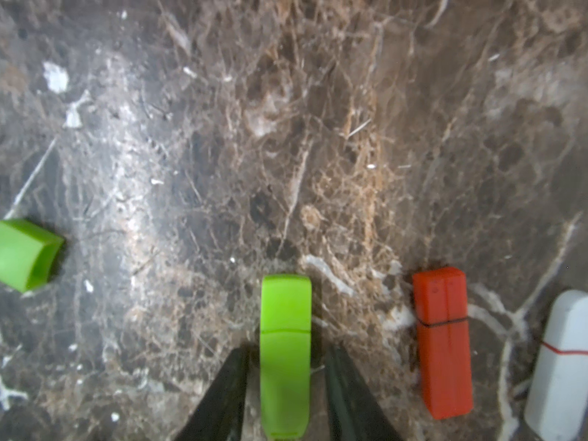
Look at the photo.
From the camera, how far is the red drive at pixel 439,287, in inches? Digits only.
3.5
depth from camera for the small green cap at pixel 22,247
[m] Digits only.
0.082
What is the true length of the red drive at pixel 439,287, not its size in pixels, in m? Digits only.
0.055
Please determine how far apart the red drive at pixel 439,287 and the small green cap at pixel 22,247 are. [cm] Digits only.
14.4
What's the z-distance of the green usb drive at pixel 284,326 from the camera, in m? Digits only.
0.088
